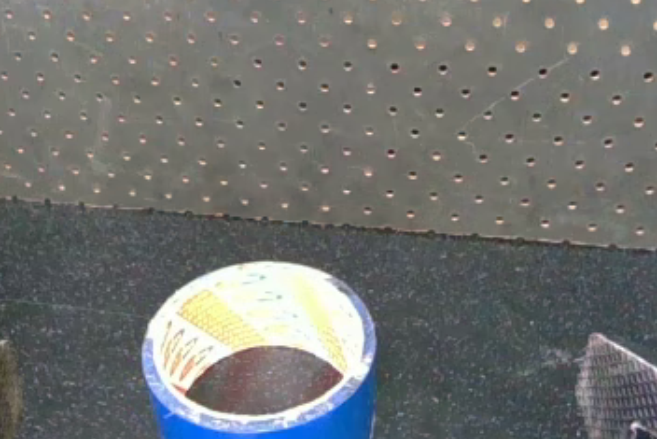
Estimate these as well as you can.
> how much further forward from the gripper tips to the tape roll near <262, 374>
Around 13 centimeters
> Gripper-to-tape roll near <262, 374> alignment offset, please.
Left 2 centimeters, then down 15 centimeters
